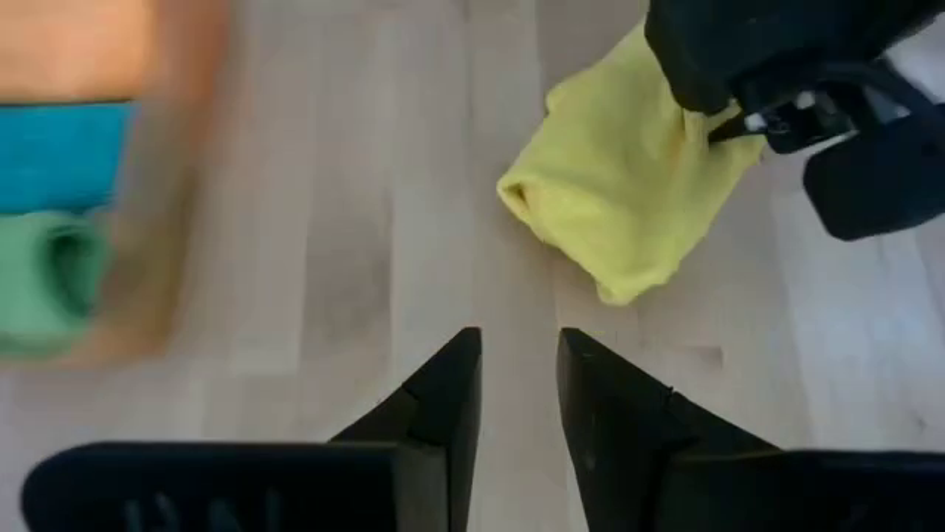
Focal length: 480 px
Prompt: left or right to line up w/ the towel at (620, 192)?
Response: right

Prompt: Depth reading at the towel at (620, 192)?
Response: approx. 24.9 centimeters

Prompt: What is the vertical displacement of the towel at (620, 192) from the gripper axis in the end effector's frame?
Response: up by 0.9 centimeters

